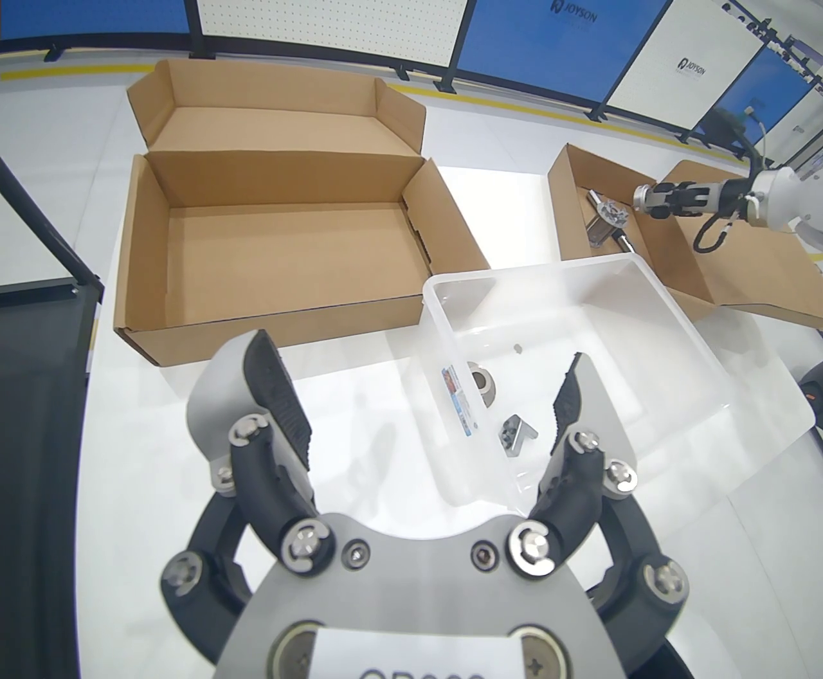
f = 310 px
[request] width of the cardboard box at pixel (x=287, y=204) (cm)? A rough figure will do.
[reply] Close to 33 cm.
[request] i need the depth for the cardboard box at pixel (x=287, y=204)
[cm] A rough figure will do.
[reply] Maybe 39 cm.
